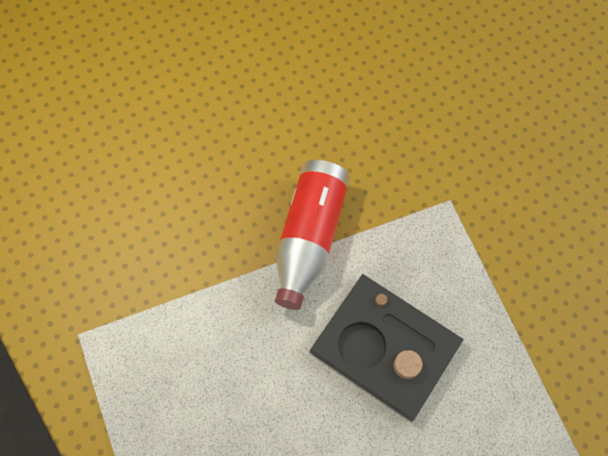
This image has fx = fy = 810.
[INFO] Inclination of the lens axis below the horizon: 68°
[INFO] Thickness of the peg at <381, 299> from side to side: 1.2cm
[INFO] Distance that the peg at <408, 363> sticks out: 1.2cm
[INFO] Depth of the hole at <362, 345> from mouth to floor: 1.2cm
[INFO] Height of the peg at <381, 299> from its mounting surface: 0.7cm
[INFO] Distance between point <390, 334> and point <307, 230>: 14.7cm
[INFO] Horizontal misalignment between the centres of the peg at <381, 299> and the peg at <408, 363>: 7.7cm
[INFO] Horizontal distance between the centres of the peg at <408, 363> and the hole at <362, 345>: 5.3cm
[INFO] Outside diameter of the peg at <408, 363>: 2.9cm
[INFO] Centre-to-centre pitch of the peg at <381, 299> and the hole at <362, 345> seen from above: 5.5cm
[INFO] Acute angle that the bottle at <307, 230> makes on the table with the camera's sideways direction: 75°
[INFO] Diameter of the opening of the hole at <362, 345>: 5.3cm
